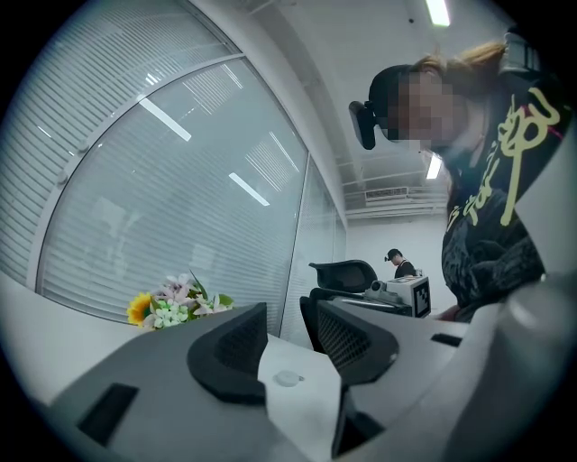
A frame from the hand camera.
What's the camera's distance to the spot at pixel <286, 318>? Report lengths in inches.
Close to 31.4 inches.
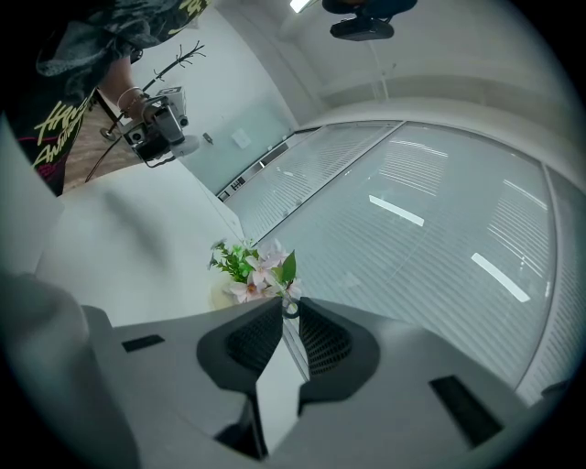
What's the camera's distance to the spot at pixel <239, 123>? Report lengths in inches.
Close to 70.3 inches.
